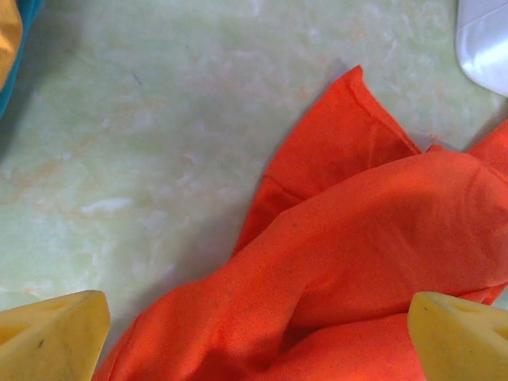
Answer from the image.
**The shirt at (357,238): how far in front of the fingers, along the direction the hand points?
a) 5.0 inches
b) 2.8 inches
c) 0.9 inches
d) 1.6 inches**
a)

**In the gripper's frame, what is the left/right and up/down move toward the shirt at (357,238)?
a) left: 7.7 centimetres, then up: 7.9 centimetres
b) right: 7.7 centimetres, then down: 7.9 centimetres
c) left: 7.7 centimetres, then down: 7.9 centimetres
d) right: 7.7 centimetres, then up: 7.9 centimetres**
b)

